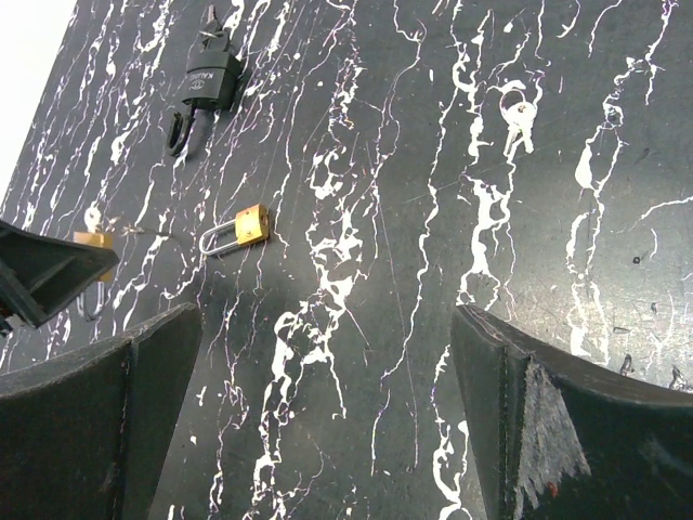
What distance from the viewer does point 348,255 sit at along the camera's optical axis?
0.31 meters

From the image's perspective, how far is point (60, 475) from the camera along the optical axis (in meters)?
0.07

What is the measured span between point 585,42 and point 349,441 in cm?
29.6

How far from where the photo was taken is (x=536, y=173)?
26.1cm

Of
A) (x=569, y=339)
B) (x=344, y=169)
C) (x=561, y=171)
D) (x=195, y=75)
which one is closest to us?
(x=569, y=339)

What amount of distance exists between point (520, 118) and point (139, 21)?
53.1 cm

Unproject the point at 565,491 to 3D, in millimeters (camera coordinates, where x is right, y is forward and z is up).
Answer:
(40, 77, -41)

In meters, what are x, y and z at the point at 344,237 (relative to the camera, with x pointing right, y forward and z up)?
(-0.002, 0.317, 0.019)

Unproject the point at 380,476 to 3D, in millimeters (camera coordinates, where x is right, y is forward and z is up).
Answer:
(21, 262, -131)

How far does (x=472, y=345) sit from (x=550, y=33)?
25.4 cm

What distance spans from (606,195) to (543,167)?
0.04 metres

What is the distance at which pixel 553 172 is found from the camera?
0.842ft

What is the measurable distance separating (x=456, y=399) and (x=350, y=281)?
107 mm

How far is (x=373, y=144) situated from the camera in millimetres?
326

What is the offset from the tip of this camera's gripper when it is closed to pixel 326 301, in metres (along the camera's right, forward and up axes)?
(-0.007, 0.163, -0.011)

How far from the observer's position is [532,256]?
0.823ft

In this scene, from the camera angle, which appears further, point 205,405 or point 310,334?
point 205,405

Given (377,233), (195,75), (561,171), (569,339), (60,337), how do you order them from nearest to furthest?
1. (569,339)
2. (561,171)
3. (377,233)
4. (195,75)
5. (60,337)

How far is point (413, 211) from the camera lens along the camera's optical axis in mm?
296

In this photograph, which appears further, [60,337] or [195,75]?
[60,337]

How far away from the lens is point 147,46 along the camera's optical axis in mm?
529

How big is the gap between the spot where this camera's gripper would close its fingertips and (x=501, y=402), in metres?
0.07

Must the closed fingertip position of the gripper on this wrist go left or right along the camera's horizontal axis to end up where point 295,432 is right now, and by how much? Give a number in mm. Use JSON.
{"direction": "left", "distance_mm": 29}

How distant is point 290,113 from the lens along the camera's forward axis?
37.8cm

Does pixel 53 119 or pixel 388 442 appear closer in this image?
pixel 388 442

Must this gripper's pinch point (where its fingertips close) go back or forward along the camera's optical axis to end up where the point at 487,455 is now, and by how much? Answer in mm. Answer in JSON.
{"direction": "back", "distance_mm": 36}

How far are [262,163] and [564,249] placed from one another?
0.26 meters
